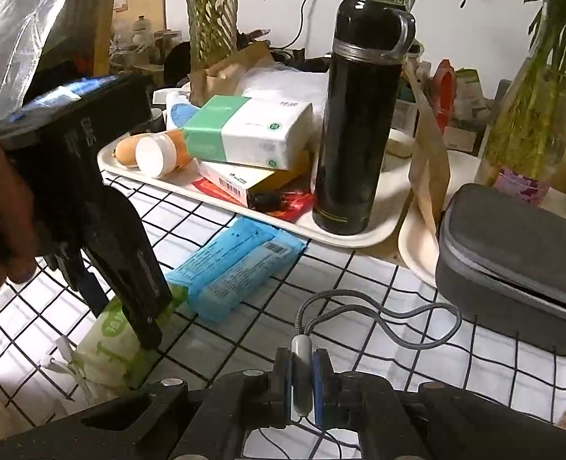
Prompt: How far would I have to move to get from pixel (540, 299) to pixel (528, 325) in a straight line? [metres]
Response: 0.034 m

Prompt: How far would I have to move to get from pixel (128, 232) to pixel (348, 441) in a straight line? [metres]
Response: 0.199 m

Prompt: How far would I have to move to get from pixel (531, 53) to pixel (518, 30) in a straight line? [metres]
Response: 0.492 m

Prompt: For this image, is the camera closer to pixel (518, 30) or not, when compared with pixel (528, 325)?
Response: No

Prompt: what depth is pixel (128, 232) at
[metres]
Response: 0.191 m

Prompt: Depth estimate for pixel (540, 299), please. [metres]
Response: 0.244 m

Prompt: What depth would a depth sensor at the camera report for pixel (306, 15)? [metres]
Response: 0.960 m

Prompt: Tell me the distance from the camera to pixel (531, 53). [metres]
Response: 0.347 m

